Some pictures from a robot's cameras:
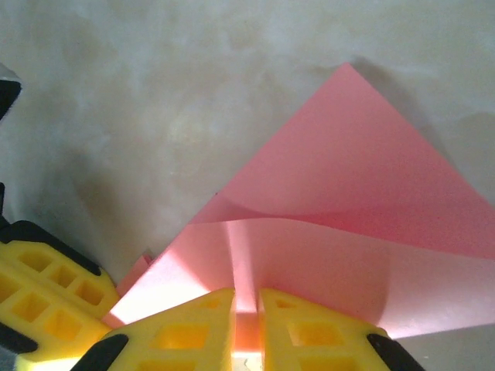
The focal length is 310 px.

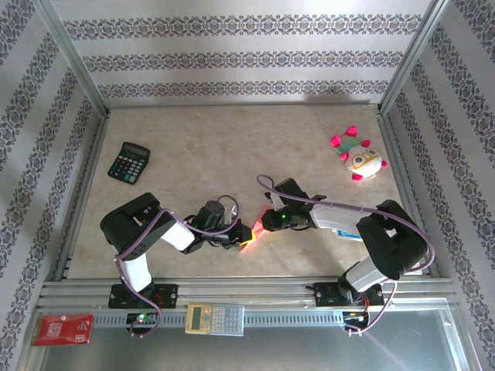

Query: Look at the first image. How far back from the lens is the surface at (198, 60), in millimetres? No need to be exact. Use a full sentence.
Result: Seen from the camera, the surface at (198, 60) lies at a depth of 103 mm.
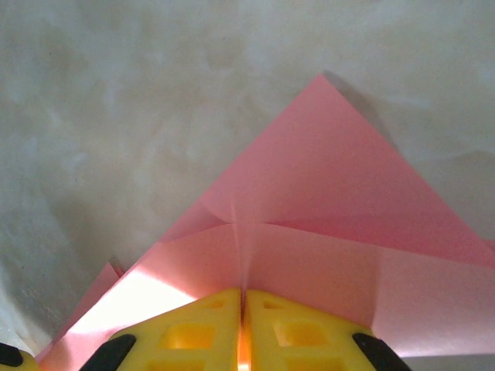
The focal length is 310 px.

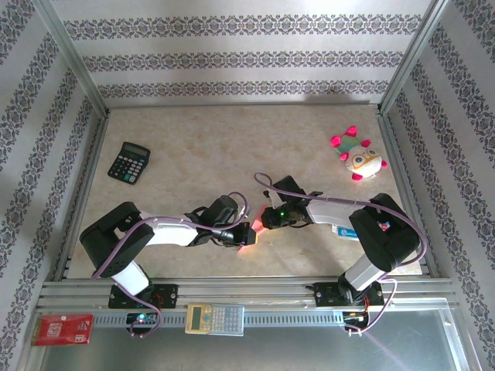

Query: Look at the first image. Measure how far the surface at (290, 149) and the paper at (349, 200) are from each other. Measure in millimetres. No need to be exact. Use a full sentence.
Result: Between the surface at (290, 149) and the paper at (349, 200), the distance is 20 mm.
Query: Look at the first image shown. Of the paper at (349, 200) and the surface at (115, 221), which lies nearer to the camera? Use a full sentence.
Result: Between the paper at (349, 200) and the surface at (115, 221), the lens is nearest to the paper at (349, 200).
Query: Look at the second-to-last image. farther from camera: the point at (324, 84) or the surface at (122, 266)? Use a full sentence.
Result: Comparing the surface at (122, 266) and the point at (324, 84), the more distant object is the surface at (122, 266).
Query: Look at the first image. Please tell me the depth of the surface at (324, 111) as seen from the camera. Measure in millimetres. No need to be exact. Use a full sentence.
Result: The surface at (324, 111) sits 79 mm from the camera.
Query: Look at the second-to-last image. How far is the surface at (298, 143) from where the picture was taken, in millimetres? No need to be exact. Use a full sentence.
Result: Relative to the camera, the surface at (298, 143) sits at a depth of 78 mm.
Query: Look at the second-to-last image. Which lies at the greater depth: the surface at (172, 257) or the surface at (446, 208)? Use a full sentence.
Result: From the camera's viewpoint, the farther of the surface at (172, 257) and the surface at (446, 208) is the surface at (172, 257).
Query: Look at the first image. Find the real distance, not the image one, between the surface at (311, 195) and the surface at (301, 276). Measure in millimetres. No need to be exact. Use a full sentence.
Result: The segment joining the surface at (311, 195) and the surface at (301, 276) has a length of 22 mm.
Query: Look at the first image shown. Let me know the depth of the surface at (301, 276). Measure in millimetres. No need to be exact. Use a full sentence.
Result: Looking through the camera, the surface at (301, 276) is about 81 mm away.
